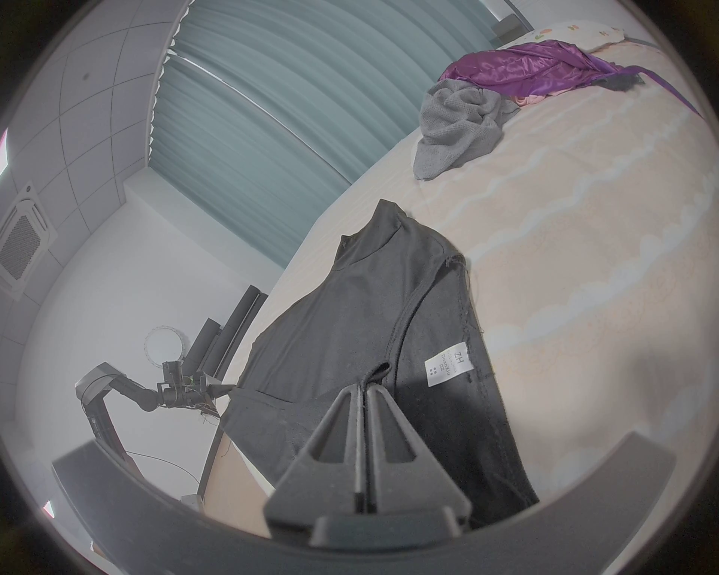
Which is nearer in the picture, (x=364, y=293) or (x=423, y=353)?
(x=423, y=353)

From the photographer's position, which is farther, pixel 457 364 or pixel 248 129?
pixel 248 129

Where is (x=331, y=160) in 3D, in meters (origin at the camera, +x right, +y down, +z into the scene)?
(-0.228, -1.048, 1.413)

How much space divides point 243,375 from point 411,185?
600 mm

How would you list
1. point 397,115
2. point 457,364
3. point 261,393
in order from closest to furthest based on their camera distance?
point 457,364 → point 261,393 → point 397,115

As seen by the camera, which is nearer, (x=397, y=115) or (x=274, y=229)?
(x=397, y=115)

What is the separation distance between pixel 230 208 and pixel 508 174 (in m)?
2.729

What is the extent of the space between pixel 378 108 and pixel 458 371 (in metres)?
1.613

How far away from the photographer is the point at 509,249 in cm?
12.1

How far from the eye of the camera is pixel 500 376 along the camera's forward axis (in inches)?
3.39

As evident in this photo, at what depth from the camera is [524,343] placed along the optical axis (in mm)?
85

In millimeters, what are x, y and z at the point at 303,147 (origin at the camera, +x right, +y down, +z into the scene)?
(-470, -1173, 1367)

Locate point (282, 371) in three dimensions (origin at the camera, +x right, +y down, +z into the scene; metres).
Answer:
(-0.125, 0.136, 0.287)

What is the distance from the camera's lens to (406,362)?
13.8 cm

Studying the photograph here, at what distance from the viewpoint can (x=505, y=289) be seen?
4.33 inches

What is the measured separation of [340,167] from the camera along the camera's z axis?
144.2 centimetres

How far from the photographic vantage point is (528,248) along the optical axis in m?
0.108

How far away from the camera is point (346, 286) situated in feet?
0.926

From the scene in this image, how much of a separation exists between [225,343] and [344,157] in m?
2.183

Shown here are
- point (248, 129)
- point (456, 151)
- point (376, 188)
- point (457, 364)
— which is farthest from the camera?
point (248, 129)

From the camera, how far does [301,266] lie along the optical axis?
2.377 feet

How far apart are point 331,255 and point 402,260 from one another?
300 millimetres

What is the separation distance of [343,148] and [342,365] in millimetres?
1635
